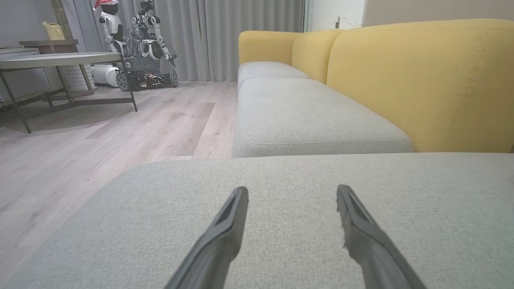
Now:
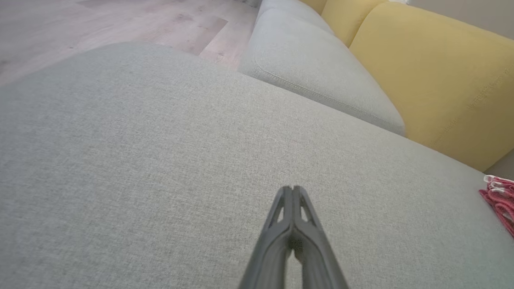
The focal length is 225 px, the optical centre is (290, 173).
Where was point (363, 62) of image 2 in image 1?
[343, 91]
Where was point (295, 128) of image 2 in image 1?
[295, 201]
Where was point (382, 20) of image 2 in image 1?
[346, 50]
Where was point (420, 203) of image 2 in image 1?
[457, 233]
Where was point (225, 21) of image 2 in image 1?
[213, 103]
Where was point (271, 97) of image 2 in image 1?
[264, 174]
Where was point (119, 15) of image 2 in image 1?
[123, 135]
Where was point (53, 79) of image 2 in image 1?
[62, 245]
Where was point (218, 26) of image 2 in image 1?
[208, 110]
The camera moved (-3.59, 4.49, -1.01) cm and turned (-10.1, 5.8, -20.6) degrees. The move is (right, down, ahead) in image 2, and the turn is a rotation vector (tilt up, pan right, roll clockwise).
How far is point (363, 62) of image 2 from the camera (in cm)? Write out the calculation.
In image 1: (343, 91)
Lens distortion: small
Corrected for the turn = (343, 91) rotated by (10.1, -5.8, 20.6) degrees = (357, 68)
Disparity in x = 357 − 363 = -6 px, too small to triangulate
Depth ≈ 124.9 cm
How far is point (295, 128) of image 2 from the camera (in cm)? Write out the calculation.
In image 1: (295, 201)
Lens distortion: small
Corrected for the turn = (295, 201) rotated by (10.1, -5.8, 20.6) degrees = (270, 158)
Disparity in y = 158 − 128 = 30 px
Pixels from centre = 158 − 173 = -15 px
Depth = (focal length × move down − pixels from centre × move ahead) / disparity = (225 × 4.49 − (-15) × (-1.01)) / 30 = (1010.25 − 15.15) / 30 = 995.1 / 30 = 33.2 cm
